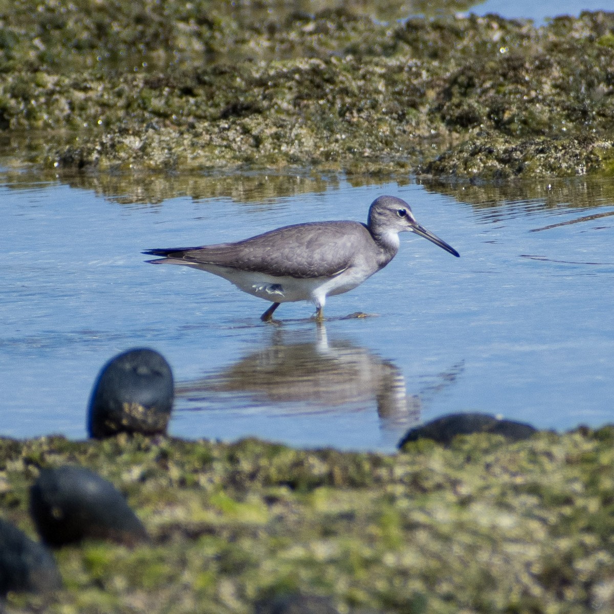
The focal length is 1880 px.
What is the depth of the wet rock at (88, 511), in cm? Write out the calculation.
Edges: (33, 520), (140, 521)
Physical span ≈ 32.5 cm
Span in the image = √((140 - 33)² + (521 - 520)²) = 107 px
Depth = focal length · physical span / span in the image = 1880 · 32.5 / 107 = 571.0 cm
